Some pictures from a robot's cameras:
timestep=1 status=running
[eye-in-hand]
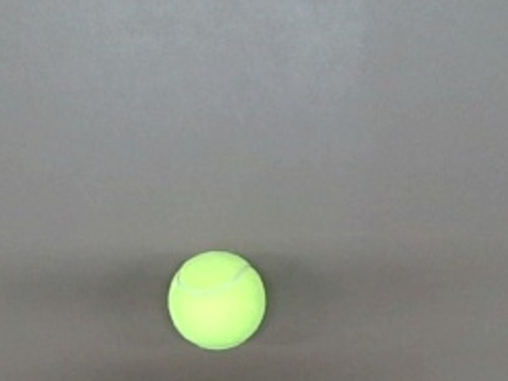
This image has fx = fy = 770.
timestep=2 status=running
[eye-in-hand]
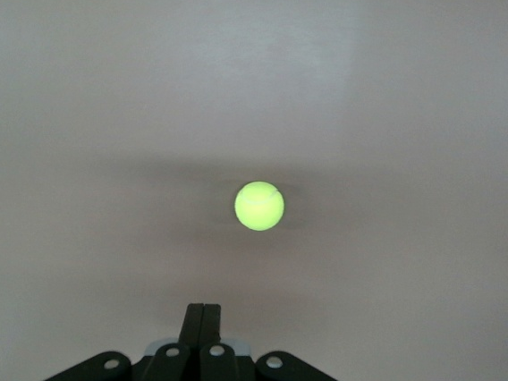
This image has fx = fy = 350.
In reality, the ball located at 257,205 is 0.064 metres wide.
